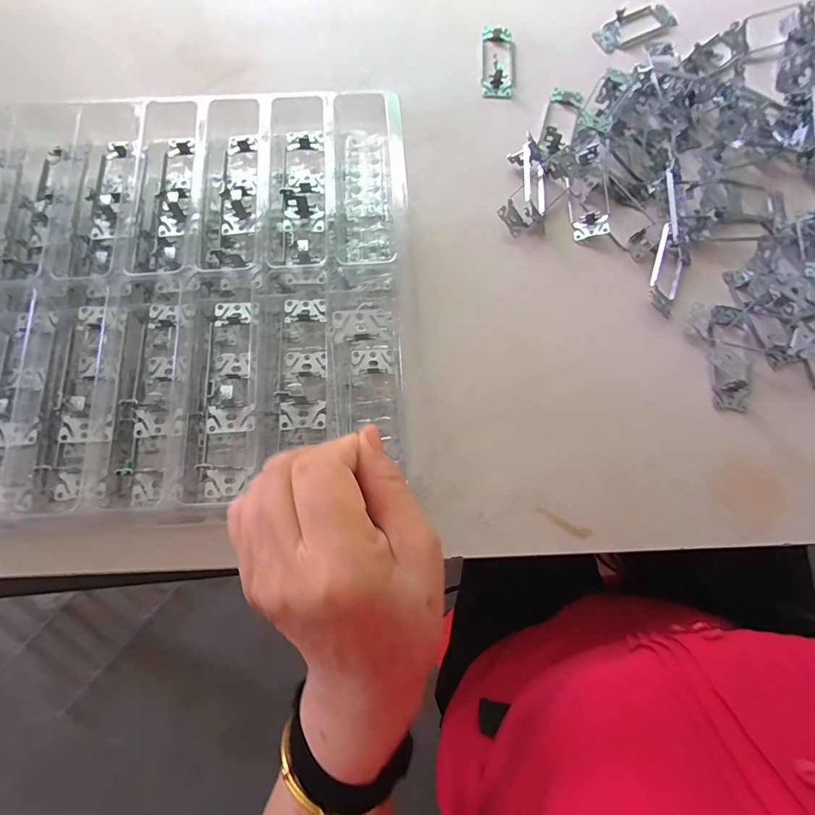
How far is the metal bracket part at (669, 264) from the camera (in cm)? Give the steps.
Endpoints: (669, 222), (666, 317)
Real span: about 9.4 cm
Span in the image = sqrt((669 - 666)^2 + (317 - 222)^2) = 95 px
Focal length: about 420 px
Depth = focal length * real span / span in the image = 420 * 9.4 / 95 = 41.6 cm
